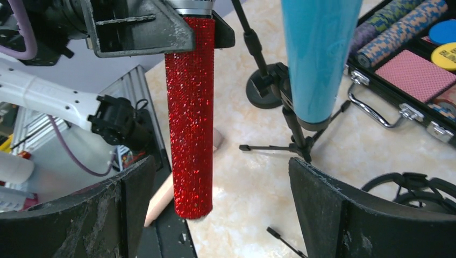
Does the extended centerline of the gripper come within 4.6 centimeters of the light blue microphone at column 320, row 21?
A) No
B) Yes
A

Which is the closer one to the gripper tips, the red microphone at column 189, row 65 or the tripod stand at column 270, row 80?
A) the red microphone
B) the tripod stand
A

